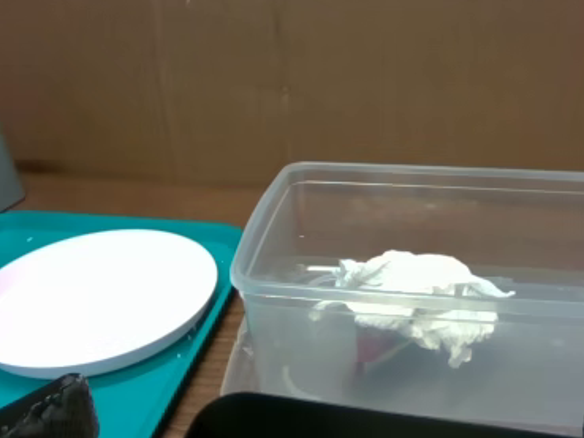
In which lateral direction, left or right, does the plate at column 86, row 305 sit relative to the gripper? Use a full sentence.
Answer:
In this image, the plate at column 86, row 305 sits on the gripper's left.
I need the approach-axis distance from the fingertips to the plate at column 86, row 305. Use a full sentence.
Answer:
Measured along the approach axis, the fingertips are short of the plate at column 86, row 305 by 268 mm.
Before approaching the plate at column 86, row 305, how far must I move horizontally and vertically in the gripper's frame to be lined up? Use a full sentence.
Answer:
In the gripper frame, pointing the fingers straight at the plate at column 86, row 305 calls for a shift of 203 mm to the left and 165 mm down.
